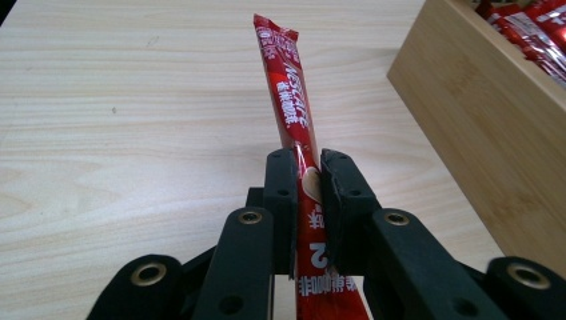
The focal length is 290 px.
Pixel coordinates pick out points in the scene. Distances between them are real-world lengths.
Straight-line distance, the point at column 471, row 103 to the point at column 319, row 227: 6 inches.
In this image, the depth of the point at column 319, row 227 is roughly 3 inches.
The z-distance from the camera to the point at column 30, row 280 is 5 inches.
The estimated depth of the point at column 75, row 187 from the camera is 6 inches.
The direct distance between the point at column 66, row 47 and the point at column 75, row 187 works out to 5 inches.
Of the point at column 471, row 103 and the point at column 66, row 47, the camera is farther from the point at column 66, row 47.
